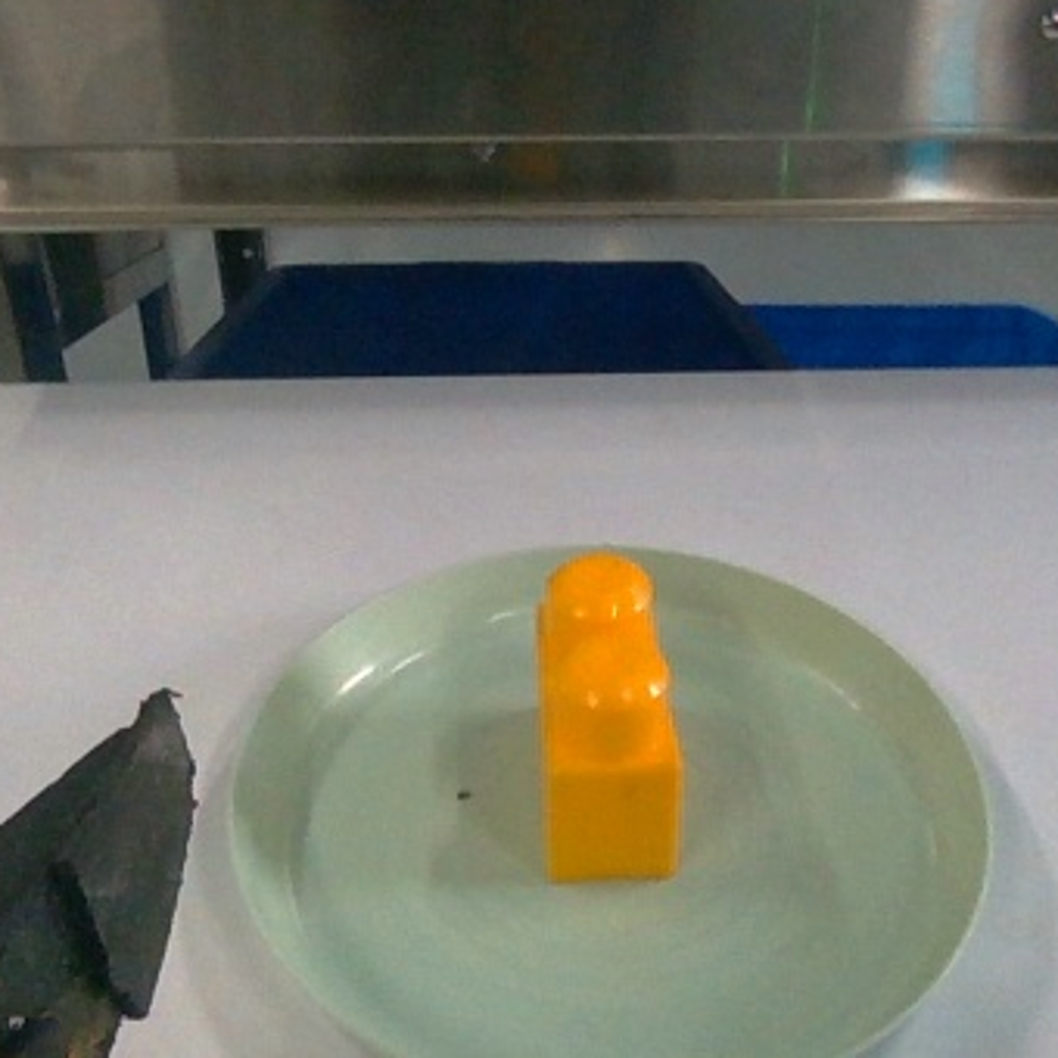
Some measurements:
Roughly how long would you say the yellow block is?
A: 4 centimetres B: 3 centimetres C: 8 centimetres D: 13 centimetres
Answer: C
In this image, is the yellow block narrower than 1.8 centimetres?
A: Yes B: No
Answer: B
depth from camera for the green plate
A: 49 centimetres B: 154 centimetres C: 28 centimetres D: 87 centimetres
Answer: C
